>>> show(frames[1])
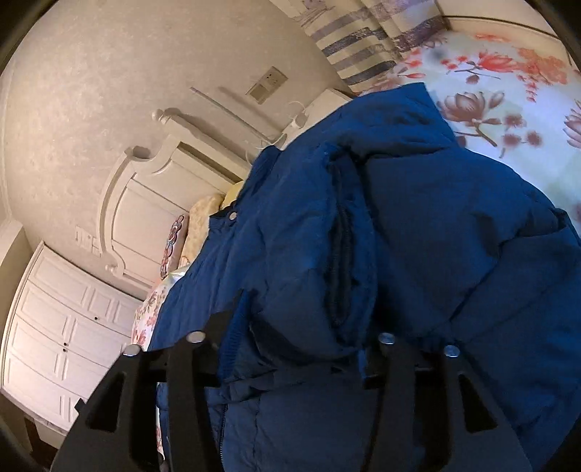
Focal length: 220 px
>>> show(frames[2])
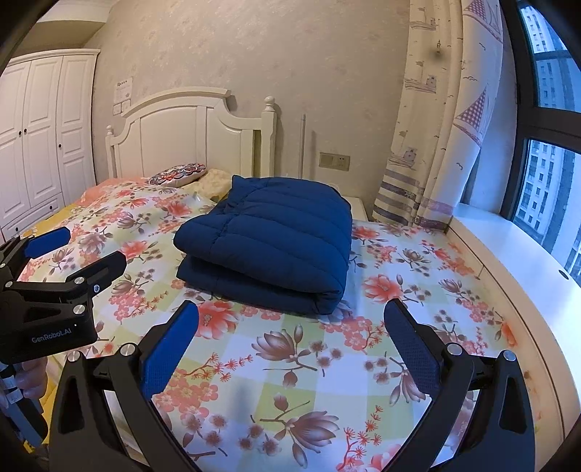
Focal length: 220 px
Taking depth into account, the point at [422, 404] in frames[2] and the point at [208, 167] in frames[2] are 149.0 cm apart.
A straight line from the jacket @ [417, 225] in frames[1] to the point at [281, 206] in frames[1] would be 6.7 cm long.
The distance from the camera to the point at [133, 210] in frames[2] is 50.1 cm.
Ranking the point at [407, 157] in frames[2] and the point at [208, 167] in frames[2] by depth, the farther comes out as the point at [208, 167] in frames[2].
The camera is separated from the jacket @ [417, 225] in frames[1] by 8.6 cm.
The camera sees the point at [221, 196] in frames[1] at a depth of 110.9 cm.
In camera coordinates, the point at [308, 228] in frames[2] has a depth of 32.3 cm.
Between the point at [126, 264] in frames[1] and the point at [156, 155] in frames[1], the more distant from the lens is the point at [126, 264] in frames[1].
